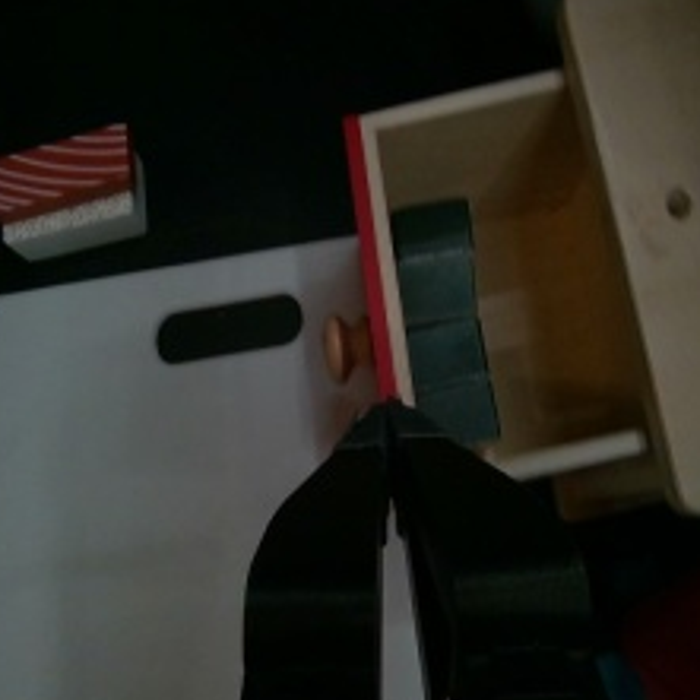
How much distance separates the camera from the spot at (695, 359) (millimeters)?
158 millimeters
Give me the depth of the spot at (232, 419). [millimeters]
267 millimeters
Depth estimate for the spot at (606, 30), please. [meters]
0.189 meters
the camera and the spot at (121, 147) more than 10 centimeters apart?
Yes
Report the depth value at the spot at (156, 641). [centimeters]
24.2 centimeters
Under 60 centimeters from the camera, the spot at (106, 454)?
Yes
